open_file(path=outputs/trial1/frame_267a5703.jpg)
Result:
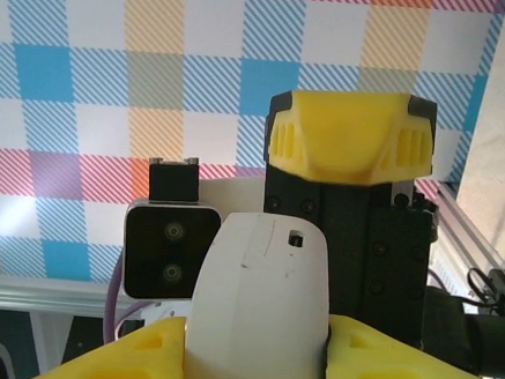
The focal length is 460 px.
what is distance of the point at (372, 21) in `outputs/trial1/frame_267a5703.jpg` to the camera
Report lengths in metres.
About 0.640m
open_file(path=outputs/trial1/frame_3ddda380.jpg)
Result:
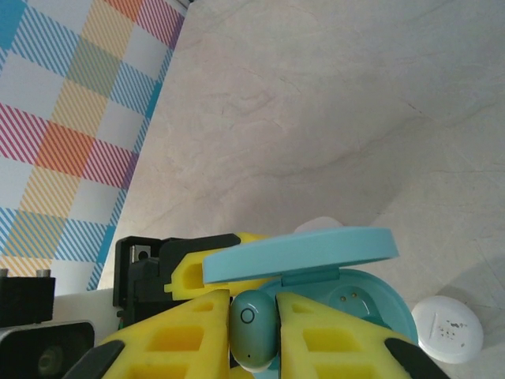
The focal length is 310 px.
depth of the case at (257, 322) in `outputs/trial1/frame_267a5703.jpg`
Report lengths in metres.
About 0.077m
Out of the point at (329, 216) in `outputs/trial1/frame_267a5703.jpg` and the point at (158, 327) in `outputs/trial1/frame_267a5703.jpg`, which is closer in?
The point at (158, 327) in `outputs/trial1/frame_267a5703.jpg`
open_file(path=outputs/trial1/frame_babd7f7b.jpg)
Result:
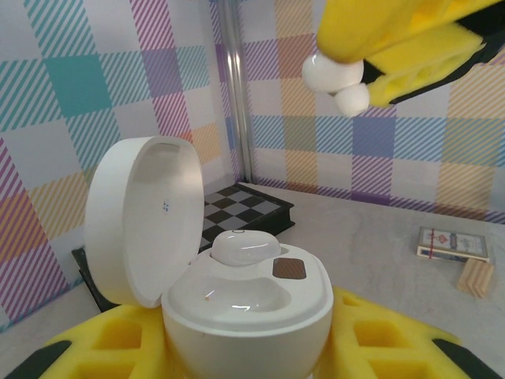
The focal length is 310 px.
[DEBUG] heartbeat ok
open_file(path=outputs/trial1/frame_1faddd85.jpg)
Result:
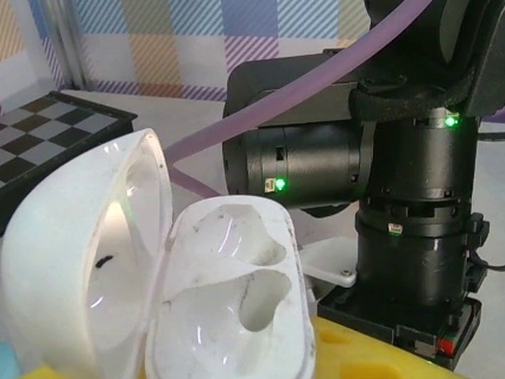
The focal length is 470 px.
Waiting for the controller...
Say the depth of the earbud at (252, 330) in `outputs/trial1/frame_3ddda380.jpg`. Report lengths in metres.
About 0.083m
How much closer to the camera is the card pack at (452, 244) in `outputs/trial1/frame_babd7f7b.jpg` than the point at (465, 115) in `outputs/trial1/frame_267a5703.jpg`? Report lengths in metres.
0.236m
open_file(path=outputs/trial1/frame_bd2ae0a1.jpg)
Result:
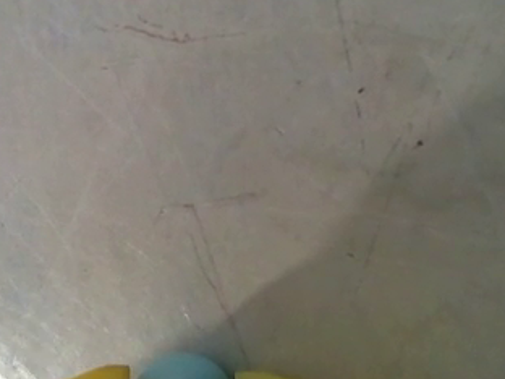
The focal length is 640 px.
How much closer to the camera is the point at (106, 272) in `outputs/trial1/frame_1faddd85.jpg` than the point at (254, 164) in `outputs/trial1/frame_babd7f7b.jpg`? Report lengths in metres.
0.822m
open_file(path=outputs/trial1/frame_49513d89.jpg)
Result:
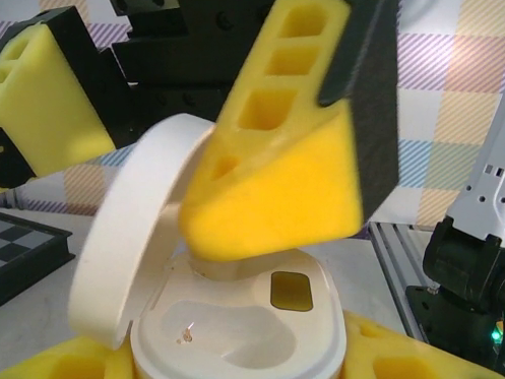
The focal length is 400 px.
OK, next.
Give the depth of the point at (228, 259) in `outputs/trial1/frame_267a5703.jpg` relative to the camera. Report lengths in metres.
About 0.087m
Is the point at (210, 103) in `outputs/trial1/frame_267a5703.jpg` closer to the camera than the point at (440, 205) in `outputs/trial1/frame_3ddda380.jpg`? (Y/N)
N
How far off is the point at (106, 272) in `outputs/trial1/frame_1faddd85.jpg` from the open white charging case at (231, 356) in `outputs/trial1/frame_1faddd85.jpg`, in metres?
About 0.019m
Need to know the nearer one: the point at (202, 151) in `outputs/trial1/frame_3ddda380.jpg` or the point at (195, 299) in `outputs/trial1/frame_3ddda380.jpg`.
The point at (195, 299) in `outputs/trial1/frame_3ddda380.jpg`
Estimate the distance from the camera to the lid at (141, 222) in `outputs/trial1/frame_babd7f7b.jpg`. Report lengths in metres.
About 0.073m
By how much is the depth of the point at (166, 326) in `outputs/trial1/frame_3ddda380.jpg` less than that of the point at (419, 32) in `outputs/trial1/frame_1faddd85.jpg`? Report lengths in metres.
0.116m
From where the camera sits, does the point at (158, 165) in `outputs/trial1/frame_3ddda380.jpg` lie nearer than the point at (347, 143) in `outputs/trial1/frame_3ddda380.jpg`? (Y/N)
N
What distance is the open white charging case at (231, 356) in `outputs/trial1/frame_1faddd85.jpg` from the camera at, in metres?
About 0.055m
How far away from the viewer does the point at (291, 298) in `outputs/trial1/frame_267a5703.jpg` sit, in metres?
About 0.081m
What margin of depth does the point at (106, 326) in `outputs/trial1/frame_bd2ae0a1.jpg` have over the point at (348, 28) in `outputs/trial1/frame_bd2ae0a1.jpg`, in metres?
About 0.033m
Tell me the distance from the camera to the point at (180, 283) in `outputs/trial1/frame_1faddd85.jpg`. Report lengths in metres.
About 0.065m
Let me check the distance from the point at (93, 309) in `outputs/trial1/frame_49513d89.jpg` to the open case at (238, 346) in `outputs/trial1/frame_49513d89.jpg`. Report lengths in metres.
About 0.028m
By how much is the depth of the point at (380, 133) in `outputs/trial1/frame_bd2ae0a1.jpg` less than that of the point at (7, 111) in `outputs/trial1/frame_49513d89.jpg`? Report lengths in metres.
0.057m
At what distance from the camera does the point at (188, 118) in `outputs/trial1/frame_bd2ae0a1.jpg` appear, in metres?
About 0.087m
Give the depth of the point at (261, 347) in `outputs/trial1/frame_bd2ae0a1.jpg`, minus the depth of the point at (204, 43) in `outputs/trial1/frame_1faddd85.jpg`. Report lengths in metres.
-0.647m
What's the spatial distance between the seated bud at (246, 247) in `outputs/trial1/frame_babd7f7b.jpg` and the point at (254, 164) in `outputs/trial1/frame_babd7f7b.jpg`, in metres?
About 0.804m
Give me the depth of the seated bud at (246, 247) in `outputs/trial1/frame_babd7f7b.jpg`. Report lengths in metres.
About 0.084m
